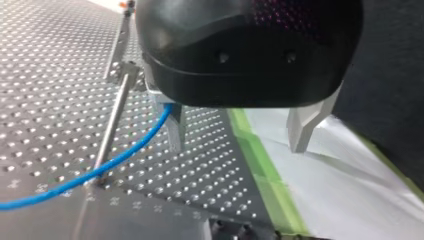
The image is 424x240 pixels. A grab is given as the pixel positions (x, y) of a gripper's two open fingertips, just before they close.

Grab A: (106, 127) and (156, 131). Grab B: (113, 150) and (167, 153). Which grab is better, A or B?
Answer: B

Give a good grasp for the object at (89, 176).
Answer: [[40, 133], [157, 170]]

